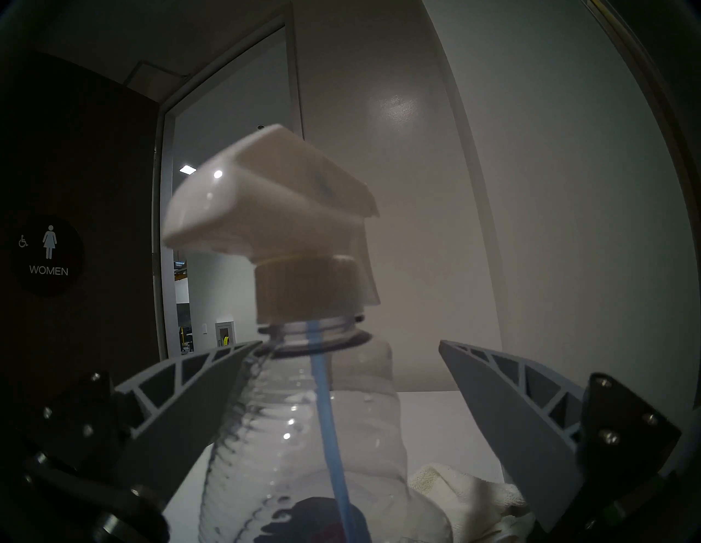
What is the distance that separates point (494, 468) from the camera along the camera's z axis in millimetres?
254

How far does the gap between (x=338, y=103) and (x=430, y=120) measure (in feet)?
0.943

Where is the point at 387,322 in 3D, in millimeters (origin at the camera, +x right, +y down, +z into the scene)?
(94, 125, 661)

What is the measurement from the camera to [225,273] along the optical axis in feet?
10.371

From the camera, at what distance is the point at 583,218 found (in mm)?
291

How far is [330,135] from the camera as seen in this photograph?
2.450 feet

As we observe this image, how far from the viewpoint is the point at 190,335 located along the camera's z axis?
3.621 metres

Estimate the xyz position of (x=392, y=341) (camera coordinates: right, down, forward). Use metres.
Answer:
(0.108, 0.171, 0.653)

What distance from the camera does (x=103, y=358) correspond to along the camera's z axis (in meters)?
0.867

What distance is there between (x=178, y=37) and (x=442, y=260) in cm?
144.3

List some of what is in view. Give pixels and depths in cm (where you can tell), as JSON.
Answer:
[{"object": "WOMEN sign", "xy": [49, 254]}, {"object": "crumpled white cloth", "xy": [454, 490], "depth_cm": 20.4}]

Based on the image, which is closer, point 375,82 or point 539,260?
point 539,260

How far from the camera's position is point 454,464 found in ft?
0.920

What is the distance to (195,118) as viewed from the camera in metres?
1.871

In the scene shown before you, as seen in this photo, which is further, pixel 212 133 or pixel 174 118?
pixel 212 133

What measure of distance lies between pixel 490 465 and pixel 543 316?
18.9cm

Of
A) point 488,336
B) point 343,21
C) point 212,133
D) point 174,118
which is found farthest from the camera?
point 212,133

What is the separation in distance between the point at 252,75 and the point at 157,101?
649 mm
